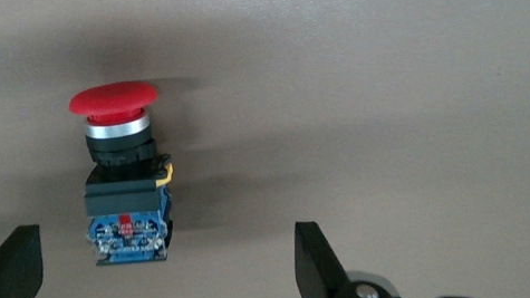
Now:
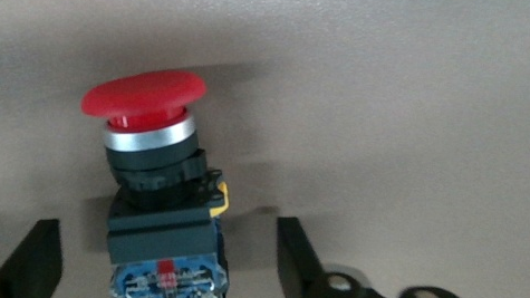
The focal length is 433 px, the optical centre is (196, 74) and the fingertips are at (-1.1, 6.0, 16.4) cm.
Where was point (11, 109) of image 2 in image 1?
[20, 106]
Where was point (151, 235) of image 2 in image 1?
[114, 197]
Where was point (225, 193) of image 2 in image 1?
[170, 170]
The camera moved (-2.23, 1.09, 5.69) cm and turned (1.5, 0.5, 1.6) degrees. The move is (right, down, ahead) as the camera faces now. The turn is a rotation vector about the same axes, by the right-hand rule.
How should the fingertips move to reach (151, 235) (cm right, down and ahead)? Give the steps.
Match in image 1: (114, 197)
Lens distortion: small
Without the rotation = (114, 197) rotated by (-1.5, -0.5, -1.6) degrees = (113, 212)
Parallax in x = 113 - 151 = -38 px
Pixels from centre = 113 - 196 = -83 px
Depth = (focal length · move right - pixels from centre · move ahead) / parallax = (433 · (-2.23) - (-83) · 5.69) / (-38) = (-965.59 - (-472.27)) / (-38) = -493.32 / (-38) = 13.0 cm
Right of the camera = (x - centre x) · depth / focal length = (151 - 196) · 13.0 / 433 = -1.4 cm
Down from the camera = (y - centre y) · depth / focal length = (235 - 74) · 13.0 / 433 = 4.8 cm
Offset = (right, down, depth) - fingertips = (-1.4, 4.8, 13.0) - (-1.1, 6.0, 16.4) = (-0.3, -1.2, -3.4) cm
If I closed now, would that point be between the fingertips? maybe
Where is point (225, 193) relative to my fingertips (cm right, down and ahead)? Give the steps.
Match in image 1: (170, 170)
Lens distortion: small
Without the rotation = (170, 170) rotated by (-1.5, -0.5, -1.6) degrees = (169, 183)
Parallax in x = 169 - 225 = -56 px
Pixels from centre = 169 - 196 = -27 px
Depth = (focal length · move right - pixels from centre · move ahead) / parallax = (433 · (-2.23) - (-27) · 5.69) / (-56) = (-965.59 - (-153.63)) / (-56) = -811.96 / (-56) = 14.5 cm
Right of the camera = (x - centre x) · depth / focal length = (225 - 196) · 14.5 / 433 = 1.0 cm
Down from the camera = (y - centre y) · depth / focal length = (193 - 74) · 14.5 / 433 = 4.0 cm
Offset = (right, down, depth) - fingertips = (1.0, 4.0, 14.5) - (-1.1, 6.0, 16.4) = (2.1, -2.0, -1.9) cm
If I closed now, would that point be between the fingertips? no
